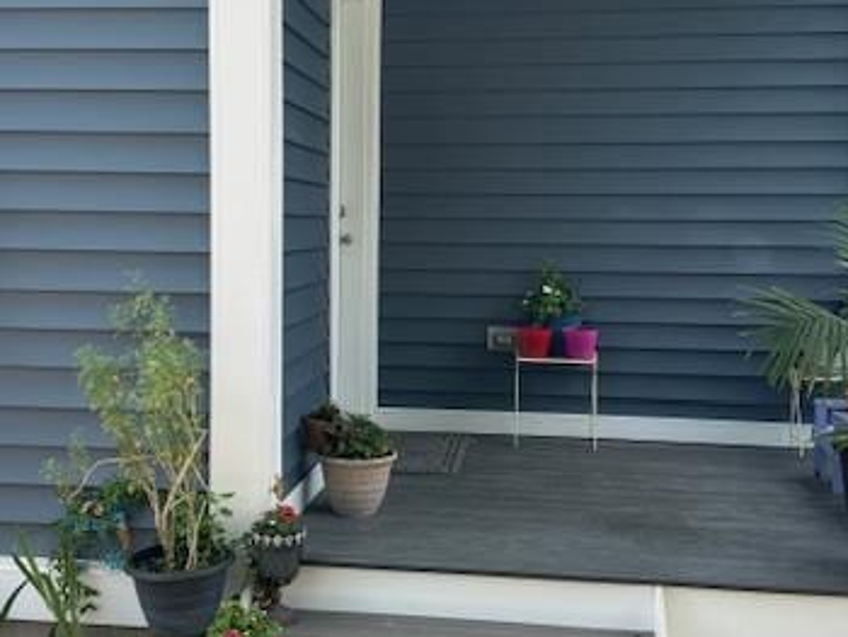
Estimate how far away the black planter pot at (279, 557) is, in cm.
277.1
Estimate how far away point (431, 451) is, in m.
4.281
